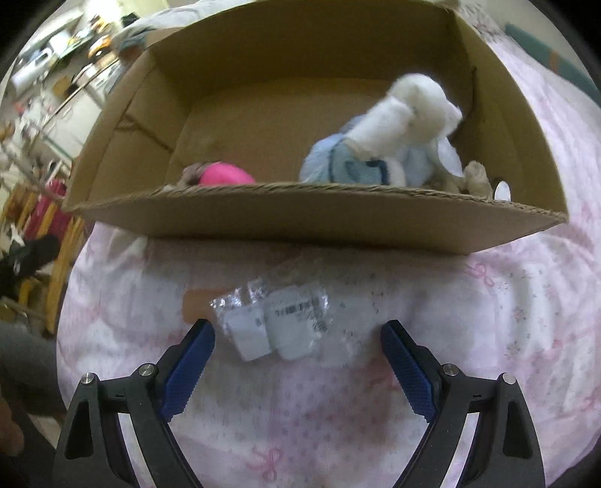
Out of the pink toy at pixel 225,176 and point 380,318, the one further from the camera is the pink toy at pixel 225,176.
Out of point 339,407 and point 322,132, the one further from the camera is point 322,132.
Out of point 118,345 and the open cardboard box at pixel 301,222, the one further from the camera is point 118,345.
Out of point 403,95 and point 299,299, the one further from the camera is point 299,299.
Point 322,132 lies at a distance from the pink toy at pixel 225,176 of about 9.0 cm.
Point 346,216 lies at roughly 8.1 cm from the camera.
